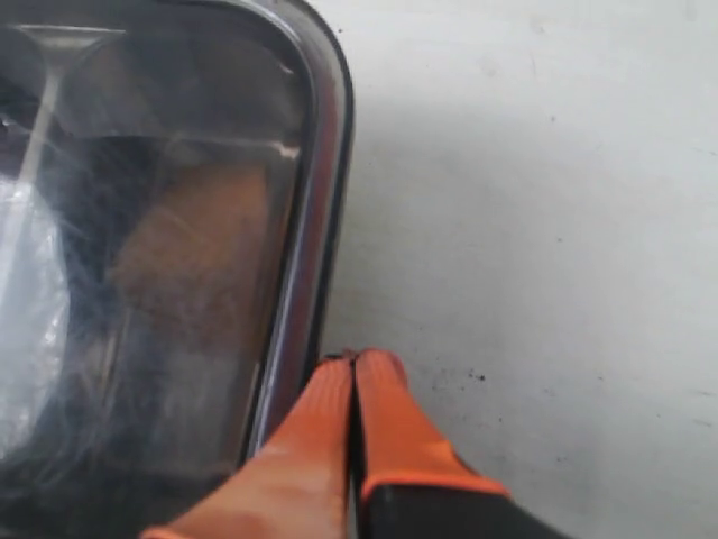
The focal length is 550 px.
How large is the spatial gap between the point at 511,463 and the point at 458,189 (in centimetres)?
9.5

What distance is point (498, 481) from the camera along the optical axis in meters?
0.176

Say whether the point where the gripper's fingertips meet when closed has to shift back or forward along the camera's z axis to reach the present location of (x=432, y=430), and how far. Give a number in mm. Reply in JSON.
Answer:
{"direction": "back", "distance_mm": 35}

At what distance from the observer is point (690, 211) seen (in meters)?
0.194

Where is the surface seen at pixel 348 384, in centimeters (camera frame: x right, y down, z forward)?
(-0.2, 2.5, 9.9)

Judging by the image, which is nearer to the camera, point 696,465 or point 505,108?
point 696,465

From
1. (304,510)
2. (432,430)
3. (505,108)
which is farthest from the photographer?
(505,108)

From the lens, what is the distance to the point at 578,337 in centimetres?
18.6

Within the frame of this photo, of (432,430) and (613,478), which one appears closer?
(432,430)

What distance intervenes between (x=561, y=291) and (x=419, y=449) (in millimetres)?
128

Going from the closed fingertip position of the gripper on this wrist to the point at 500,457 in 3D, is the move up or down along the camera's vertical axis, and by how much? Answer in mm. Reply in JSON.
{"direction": "down", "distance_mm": 36}

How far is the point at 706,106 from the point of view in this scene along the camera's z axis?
0.204 meters

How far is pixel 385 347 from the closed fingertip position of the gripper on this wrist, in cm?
7.2

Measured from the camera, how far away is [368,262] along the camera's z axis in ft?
0.657

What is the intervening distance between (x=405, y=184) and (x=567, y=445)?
0.103 meters

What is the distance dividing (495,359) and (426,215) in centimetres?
5.6

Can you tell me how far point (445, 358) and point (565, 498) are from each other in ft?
0.180

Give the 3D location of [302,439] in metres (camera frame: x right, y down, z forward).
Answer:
(-0.008, 0.028, 0.082)

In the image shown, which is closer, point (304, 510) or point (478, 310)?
point (304, 510)

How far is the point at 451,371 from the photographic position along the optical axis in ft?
0.613

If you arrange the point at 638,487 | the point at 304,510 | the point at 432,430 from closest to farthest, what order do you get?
the point at 304,510
the point at 432,430
the point at 638,487

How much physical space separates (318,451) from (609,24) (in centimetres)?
20.8

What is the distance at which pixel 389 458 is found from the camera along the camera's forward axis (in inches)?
3.03

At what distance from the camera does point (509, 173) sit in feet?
0.670

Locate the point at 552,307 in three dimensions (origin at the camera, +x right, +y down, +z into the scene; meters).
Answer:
(0.067, 0.021, 0.189)

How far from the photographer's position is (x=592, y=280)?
7.50 inches

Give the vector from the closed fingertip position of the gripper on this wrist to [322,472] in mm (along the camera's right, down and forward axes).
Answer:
(-4, -2, -47)
